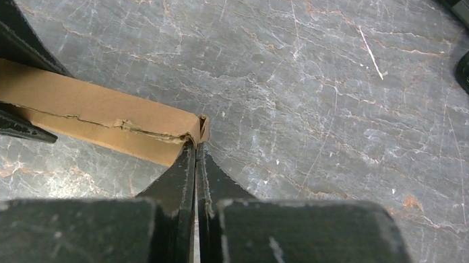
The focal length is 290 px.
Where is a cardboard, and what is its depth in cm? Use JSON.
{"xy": [126, 123], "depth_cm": 14.1}
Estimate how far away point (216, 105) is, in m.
0.305
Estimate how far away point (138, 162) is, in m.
0.286
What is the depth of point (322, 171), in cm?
29.5
